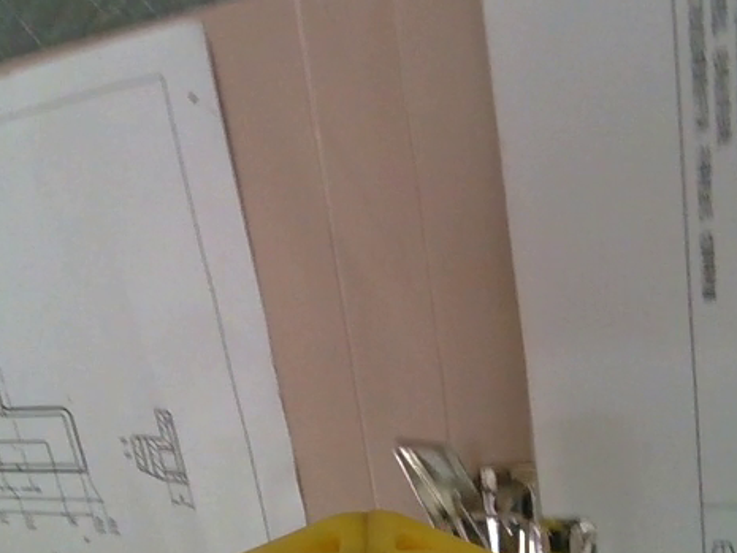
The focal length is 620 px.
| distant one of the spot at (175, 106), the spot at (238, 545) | spot at (238, 545) |
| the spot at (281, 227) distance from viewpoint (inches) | 5.4 |
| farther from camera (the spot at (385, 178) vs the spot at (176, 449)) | spot at (176, 449) |
